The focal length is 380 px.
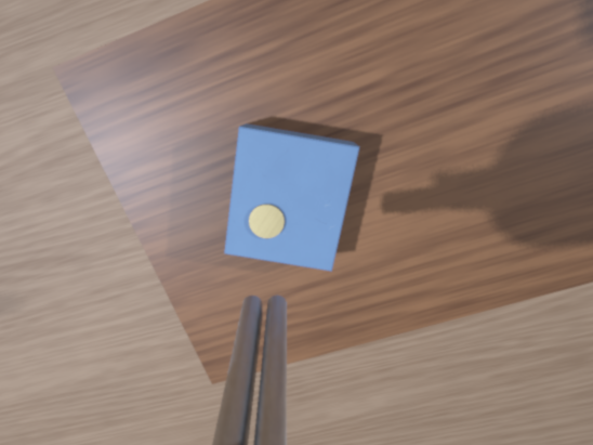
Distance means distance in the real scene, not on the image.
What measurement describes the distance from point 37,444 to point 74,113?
0.30 m

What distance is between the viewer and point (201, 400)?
0.31 metres

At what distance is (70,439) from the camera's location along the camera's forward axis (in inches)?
12.97

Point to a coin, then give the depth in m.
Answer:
(266, 221), 0.232 m

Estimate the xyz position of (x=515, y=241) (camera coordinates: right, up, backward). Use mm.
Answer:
(152, -14, -268)

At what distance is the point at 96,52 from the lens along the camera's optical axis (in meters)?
0.23

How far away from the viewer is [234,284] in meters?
0.28

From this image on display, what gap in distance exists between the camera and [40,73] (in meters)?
0.24

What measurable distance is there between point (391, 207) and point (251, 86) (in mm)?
121

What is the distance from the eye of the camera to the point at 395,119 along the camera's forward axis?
244mm

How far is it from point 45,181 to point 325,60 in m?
0.20

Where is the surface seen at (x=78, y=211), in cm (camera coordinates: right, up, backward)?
(-15.5, 0.8, -26.5)

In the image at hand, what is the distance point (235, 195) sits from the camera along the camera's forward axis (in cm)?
23.0

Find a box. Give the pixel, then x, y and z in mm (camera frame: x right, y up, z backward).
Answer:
[292,188], at (-2, 20, -228)

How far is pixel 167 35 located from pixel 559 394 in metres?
0.39

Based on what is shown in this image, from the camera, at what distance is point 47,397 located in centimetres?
31.6
